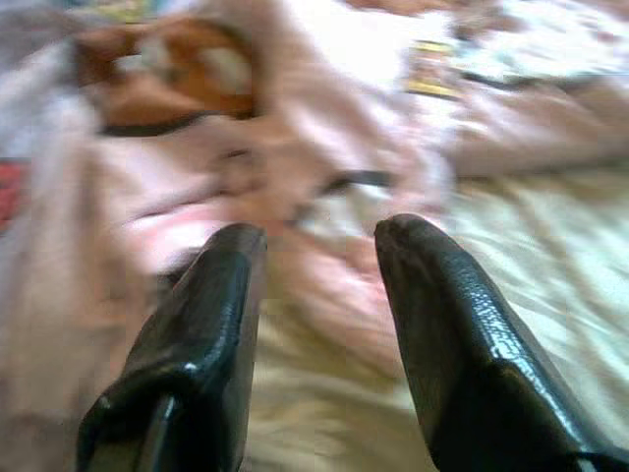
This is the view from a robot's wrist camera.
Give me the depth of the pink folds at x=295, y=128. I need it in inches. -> about 9.8 inches
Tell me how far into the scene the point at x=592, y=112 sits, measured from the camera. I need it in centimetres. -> about 29.7 centimetres
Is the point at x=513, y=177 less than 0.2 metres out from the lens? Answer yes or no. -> no
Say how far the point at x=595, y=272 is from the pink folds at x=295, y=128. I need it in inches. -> about 8.8 inches
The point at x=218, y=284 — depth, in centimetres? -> about 6.4 centimetres
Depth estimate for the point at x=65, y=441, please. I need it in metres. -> about 0.280 metres
